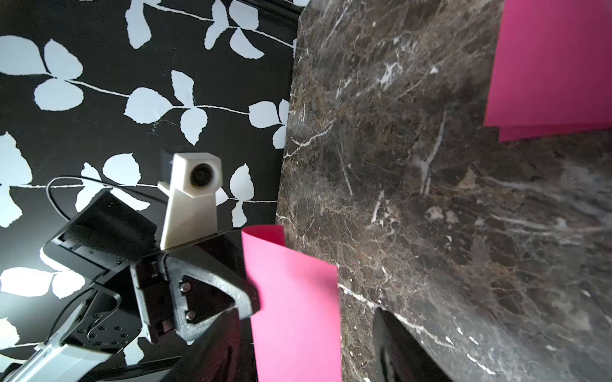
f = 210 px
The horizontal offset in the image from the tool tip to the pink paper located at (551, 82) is 14.5cm to the right.
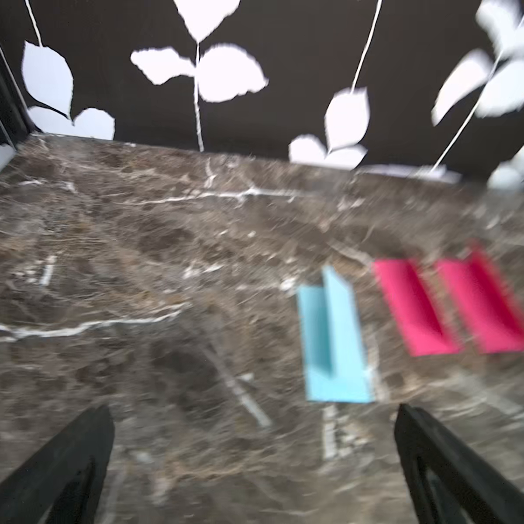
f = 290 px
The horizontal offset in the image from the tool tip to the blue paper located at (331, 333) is 7.8cm to the right.
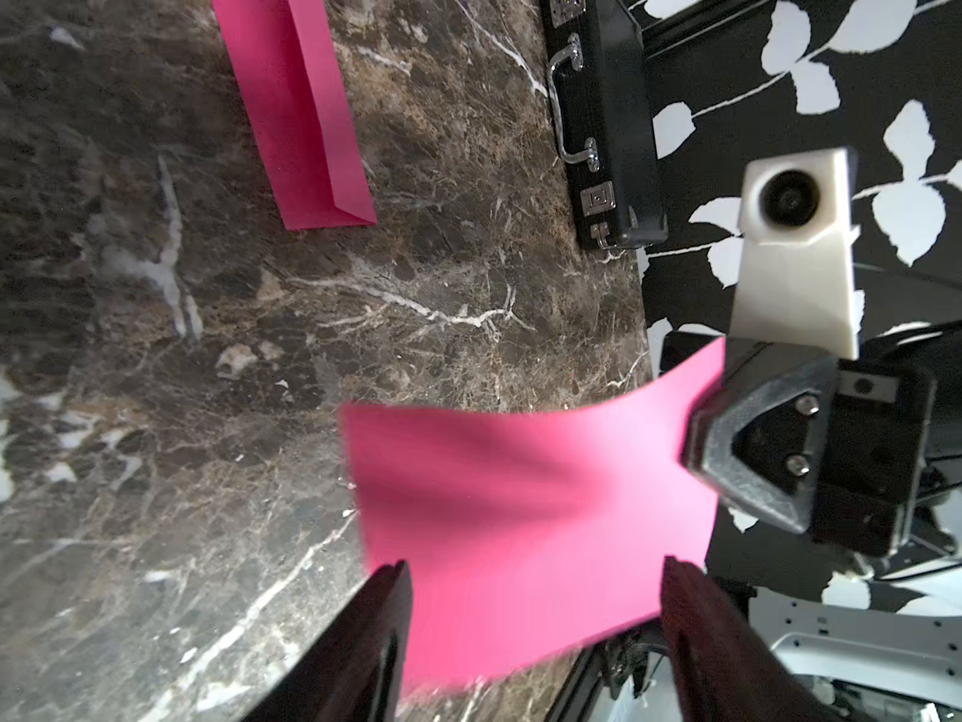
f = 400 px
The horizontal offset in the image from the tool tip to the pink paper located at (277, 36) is 13.4cm to the left.
